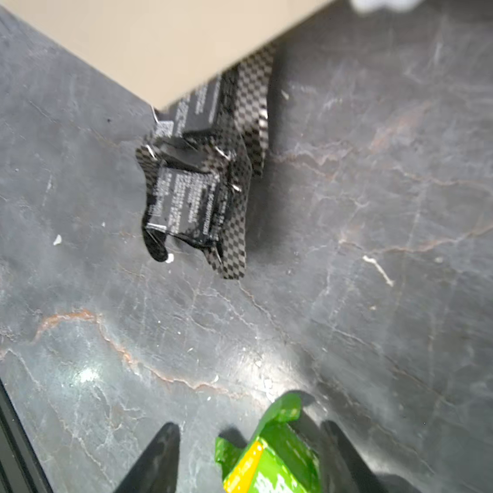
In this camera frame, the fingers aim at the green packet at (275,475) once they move down.
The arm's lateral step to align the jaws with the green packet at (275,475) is 1.0cm to the right.
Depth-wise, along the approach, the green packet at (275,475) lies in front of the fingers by 0.7cm.
